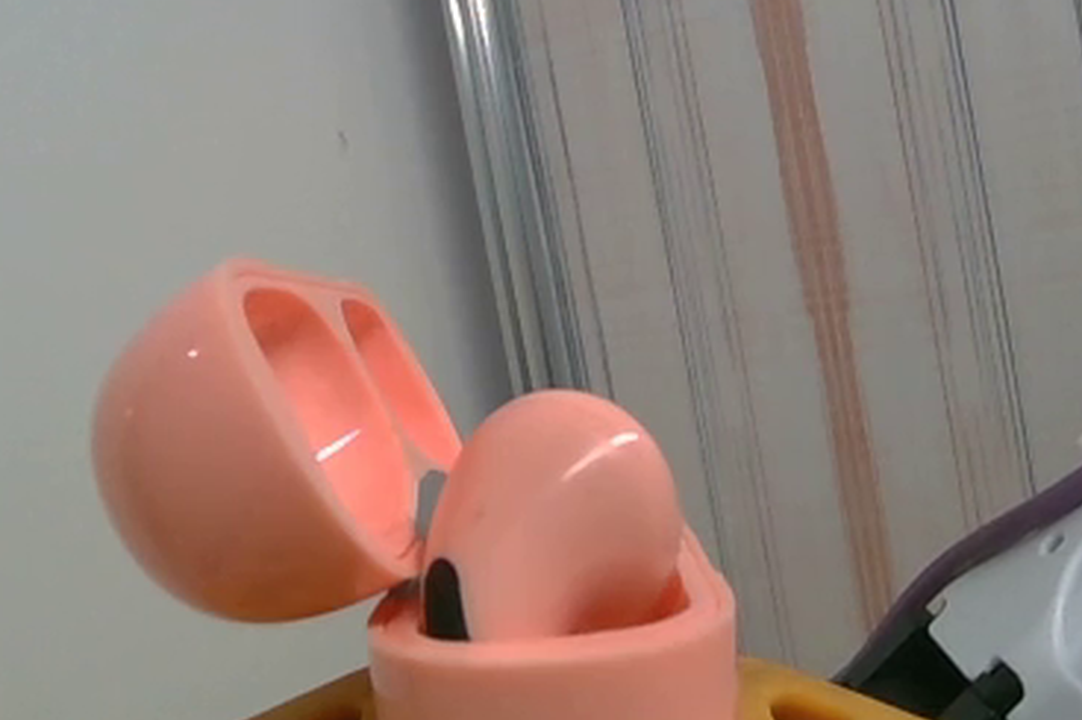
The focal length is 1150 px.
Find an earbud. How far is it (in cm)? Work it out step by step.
Location: (557, 527)
Edge pixels: (433, 515), (680, 515)
Span in the image = 680 − 433 = 247 px
Physical span ≈ 1.5 cm
Depth = focal length × physical span ÷ span in the image = 1150 × 1.5 ÷ 247 = 7.0 cm
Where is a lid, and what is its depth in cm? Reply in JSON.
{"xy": [269, 430], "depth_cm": 6.7}
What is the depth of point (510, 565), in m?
0.06
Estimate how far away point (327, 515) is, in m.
0.07
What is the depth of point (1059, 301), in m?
0.73
